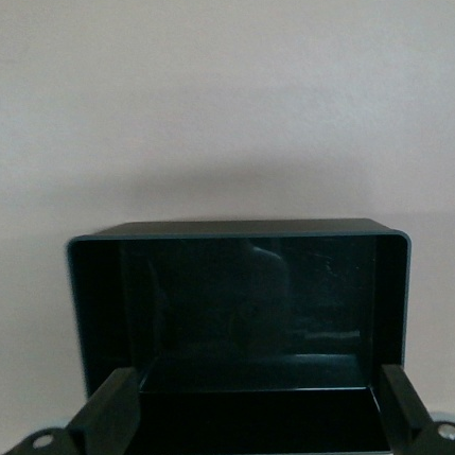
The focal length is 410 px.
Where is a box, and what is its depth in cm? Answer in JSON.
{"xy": [259, 328], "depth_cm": 48.6}
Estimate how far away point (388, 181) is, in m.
0.468
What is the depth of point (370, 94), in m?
0.447
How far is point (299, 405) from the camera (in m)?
0.467
